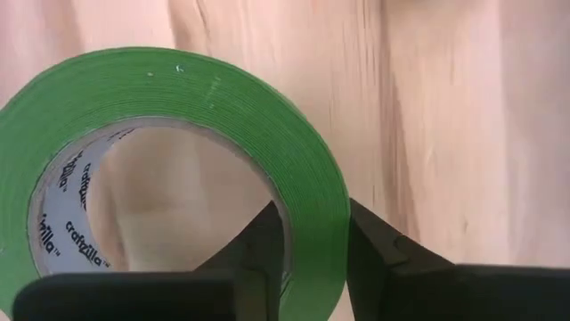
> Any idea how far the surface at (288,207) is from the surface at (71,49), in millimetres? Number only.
124
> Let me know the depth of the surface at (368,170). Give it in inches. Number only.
5.1
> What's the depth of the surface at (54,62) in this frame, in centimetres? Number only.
13.0
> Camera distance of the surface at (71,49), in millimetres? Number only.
129
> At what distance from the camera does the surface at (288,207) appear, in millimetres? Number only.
86
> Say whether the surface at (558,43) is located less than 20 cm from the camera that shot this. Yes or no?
yes
